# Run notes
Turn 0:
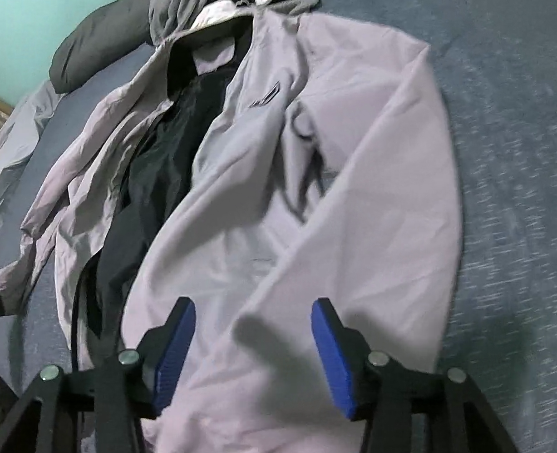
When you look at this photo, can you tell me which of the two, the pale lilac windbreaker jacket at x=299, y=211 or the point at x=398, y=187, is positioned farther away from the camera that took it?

pale lilac windbreaker jacket at x=299, y=211

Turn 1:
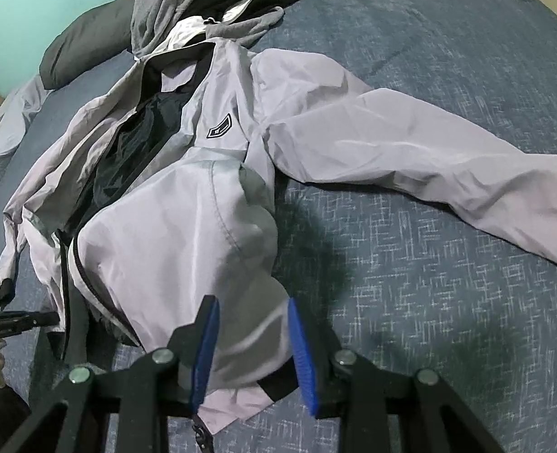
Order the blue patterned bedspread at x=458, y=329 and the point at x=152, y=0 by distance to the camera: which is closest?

blue patterned bedspread at x=458, y=329

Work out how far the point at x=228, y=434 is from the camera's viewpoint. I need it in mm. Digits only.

195

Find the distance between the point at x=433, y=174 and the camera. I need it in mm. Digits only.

211

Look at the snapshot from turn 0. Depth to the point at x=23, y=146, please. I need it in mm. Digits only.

821

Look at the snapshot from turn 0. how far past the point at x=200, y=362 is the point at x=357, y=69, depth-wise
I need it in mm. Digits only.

122

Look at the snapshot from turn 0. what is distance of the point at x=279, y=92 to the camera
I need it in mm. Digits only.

309

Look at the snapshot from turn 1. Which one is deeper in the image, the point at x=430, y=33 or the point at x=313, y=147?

point at x=430, y=33

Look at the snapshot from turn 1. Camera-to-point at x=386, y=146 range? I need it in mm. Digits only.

261

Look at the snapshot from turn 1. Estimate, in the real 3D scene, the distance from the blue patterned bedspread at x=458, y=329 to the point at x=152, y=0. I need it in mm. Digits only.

877

